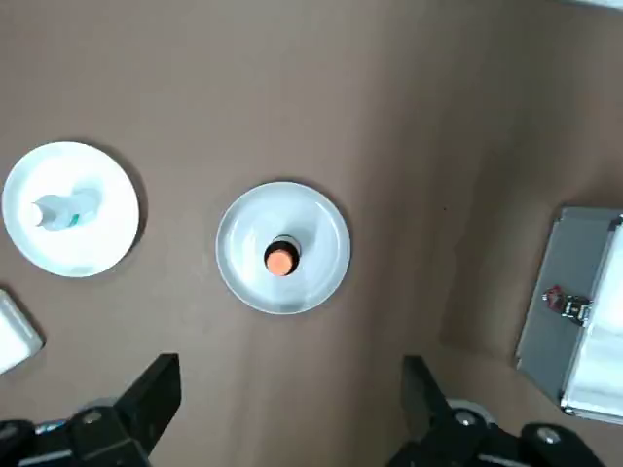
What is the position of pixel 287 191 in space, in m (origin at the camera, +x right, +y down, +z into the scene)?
(-0.035, -0.065, 0.518)

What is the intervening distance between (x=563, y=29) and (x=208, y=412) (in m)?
0.74

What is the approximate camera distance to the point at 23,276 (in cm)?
54.0

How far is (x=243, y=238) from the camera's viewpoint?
53.1 cm

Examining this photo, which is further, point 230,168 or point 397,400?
point 397,400

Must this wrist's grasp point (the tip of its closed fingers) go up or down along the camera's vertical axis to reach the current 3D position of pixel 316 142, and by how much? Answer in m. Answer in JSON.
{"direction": "up", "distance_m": 0.183}

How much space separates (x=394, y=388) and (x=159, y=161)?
18.74 inches

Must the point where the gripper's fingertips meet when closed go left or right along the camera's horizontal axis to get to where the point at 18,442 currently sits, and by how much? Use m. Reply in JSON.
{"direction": "left", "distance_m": 0.062}

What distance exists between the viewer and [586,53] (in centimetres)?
50.7

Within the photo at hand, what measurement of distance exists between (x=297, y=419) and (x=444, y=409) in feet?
1.73

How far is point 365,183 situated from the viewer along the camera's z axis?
0.53m

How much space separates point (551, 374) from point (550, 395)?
0.03 m

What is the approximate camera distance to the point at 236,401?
569mm

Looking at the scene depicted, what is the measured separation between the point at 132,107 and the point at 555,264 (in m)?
0.61

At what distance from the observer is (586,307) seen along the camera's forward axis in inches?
17.11

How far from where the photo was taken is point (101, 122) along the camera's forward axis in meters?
0.51

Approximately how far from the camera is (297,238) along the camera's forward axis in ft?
1.75

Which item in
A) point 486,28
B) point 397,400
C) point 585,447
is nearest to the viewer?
point 585,447

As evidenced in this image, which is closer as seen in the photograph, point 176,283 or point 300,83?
point 300,83

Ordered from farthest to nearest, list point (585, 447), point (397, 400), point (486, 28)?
point (397, 400) → point (486, 28) → point (585, 447)

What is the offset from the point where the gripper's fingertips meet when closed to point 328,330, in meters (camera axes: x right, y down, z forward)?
(0.031, 0.084, 0.400)

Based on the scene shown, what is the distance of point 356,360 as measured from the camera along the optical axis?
56.2cm

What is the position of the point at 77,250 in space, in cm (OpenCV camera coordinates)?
(-33.3, 1.6, 52.9)

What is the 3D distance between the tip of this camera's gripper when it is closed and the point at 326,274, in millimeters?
382

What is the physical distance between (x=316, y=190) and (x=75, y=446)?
46.1 cm

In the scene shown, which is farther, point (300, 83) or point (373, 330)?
point (373, 330)

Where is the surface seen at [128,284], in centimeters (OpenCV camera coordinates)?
(-26.6, 6.6, 54.3)
